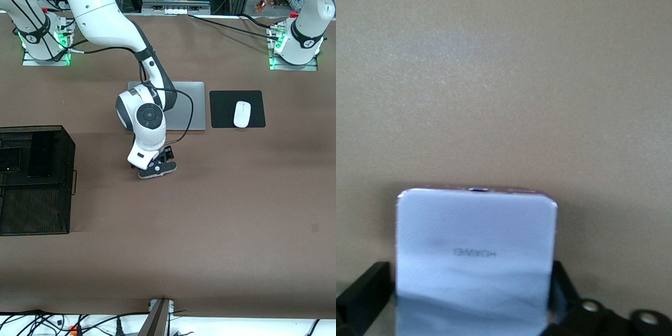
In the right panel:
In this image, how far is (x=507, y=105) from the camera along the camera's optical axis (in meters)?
0.139

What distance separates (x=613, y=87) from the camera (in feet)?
0.472

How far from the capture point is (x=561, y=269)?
5.38 inches

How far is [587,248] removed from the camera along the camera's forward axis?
0.492 ft

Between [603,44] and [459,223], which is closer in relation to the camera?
[459,223]

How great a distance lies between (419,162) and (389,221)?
34 millimetres

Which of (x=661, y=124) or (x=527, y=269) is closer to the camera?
(x=527, y=269)

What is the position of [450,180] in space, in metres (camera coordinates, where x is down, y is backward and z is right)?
(0.006, -0.139, -0.028)

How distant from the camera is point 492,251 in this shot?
0.405 feet

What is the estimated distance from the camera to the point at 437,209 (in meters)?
0.119

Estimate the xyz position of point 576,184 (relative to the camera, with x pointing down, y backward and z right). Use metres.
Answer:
(0.008, -0.146, 0.038)

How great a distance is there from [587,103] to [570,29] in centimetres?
3.9

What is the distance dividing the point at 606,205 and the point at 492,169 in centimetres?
6.5

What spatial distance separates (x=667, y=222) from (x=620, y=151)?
49 millimetres

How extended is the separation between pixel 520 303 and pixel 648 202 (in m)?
0.088

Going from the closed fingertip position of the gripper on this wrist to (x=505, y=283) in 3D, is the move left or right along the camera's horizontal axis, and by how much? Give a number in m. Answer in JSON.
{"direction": "right", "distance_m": 0.021}

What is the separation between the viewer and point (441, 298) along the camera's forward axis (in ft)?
0.404

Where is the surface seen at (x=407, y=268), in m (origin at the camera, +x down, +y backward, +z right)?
(0.046, -0.121, -0.044)

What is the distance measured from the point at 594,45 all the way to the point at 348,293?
16.5cm

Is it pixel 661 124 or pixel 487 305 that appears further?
pixel 661 124

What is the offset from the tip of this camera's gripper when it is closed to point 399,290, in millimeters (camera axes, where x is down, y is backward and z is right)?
(-4, 41, -28)

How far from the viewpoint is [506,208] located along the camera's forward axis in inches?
4.82

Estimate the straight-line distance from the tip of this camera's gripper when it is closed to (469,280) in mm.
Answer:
40

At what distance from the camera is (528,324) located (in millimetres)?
129
